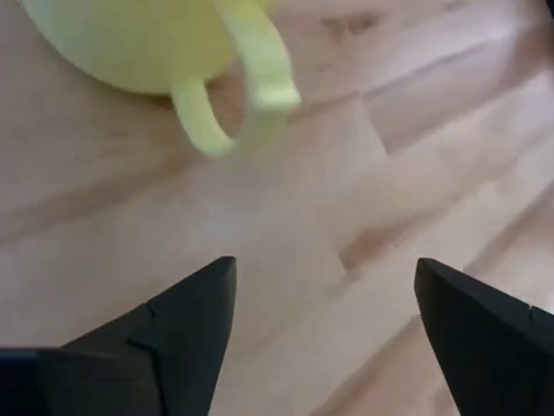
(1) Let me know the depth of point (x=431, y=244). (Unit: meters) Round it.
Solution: approx. 0.25 m
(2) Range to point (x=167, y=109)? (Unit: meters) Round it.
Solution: approx. 0.18 m
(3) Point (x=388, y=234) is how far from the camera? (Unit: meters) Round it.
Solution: approx. 0.23 m
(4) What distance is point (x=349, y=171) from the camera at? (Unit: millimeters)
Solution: approx. 225 mm
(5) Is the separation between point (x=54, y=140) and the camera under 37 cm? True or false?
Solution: true
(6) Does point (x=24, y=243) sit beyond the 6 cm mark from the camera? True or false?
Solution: true
